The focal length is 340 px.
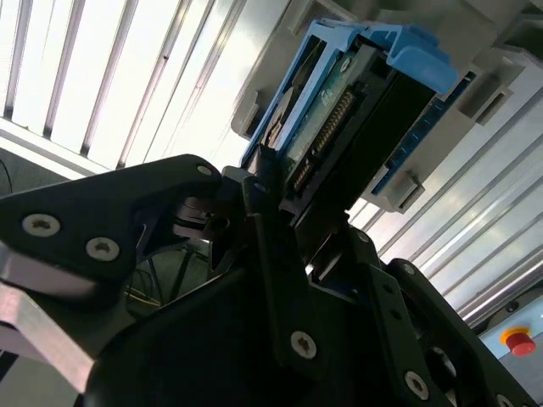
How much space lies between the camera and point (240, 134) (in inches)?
13.01

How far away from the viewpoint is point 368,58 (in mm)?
104

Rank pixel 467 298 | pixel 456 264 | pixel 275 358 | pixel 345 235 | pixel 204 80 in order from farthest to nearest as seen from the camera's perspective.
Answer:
pixel 467 298 > pixel 456 264 > pixel 204 80 > pixel 345 235 > pixel 275 358

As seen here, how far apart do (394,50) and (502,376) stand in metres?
0.09

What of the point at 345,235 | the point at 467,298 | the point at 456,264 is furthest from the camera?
the point at 467,298

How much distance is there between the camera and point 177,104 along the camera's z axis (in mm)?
333

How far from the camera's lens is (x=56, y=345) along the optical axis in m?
0.06

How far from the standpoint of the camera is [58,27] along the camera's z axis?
298 mm

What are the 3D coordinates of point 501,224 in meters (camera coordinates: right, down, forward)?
(0.272, 0.026, 0.392)

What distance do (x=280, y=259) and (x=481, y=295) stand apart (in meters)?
0.48

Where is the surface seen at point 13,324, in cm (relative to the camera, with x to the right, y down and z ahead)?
(-5.2, 2.5, 6.7)

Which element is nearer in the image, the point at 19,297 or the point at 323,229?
the point at 19,297

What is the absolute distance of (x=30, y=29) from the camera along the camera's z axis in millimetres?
301

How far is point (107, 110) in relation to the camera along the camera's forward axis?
338 millimetres

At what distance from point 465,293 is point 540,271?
93 millimetres

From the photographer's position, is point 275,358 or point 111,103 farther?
point 111,103

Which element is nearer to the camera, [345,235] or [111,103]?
[345,235]

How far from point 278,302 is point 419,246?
0.39 metres

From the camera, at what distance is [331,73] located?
0.14m

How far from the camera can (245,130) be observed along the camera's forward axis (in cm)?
32.7

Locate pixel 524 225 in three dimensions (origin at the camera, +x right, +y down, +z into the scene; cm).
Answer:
(30.1, 2.8, 39.3)

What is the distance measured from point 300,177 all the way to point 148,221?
0.181ft

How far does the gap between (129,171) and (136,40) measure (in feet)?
0.87
